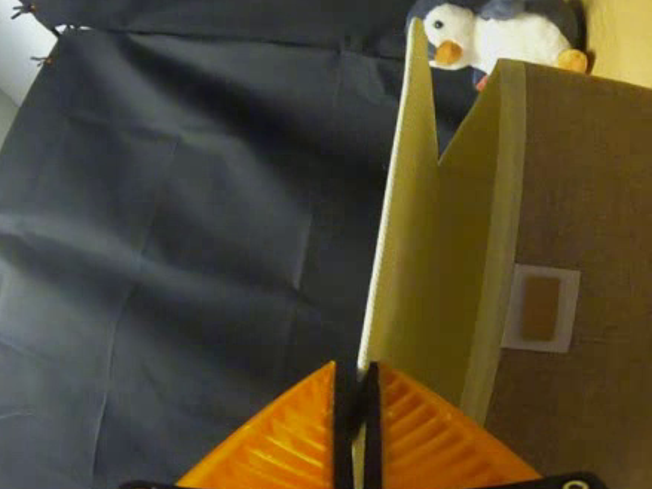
From where this photo was taken, how far away is the brown fabric storage box at (628, 277)? (in meters)
Answer:
around 0.18 meters
is the point at (397, 394) nearer to camera compared to the point at (195, 247)
Answer yes or no.
Answer:
yes
quick q: the point at (72, 211) under 2 meters from the cam? Answer yes or no.
Answer:
yes
Estimate depth: the point at (354, 192). (in meters)
Answer:
around 1.02 meters
please estimate depth for the point at (204, 6)
(in meters)
Answer:
around 0.97 meters
Give me the depth of the point at (254, 9). (in meters)
Answer:
around 0.94 meters
What's the camera depth reading for the point at (89, 385)? (in meters)
Answer:
around 0.95 meters
